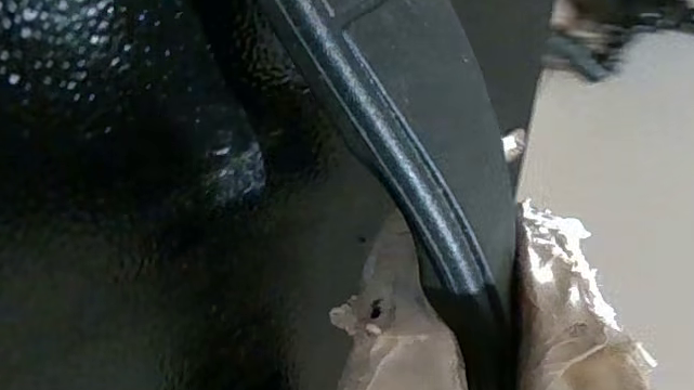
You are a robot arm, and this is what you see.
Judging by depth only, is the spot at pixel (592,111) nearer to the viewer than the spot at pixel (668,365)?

No.

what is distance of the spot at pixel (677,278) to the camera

The depth is 40.7 cm.

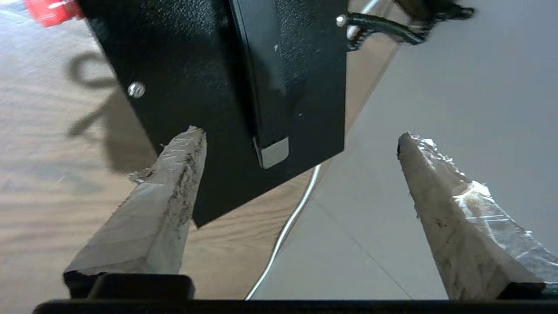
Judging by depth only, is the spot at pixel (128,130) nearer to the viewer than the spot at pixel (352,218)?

Yes.

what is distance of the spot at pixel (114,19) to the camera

The depth is 14.8 cm.

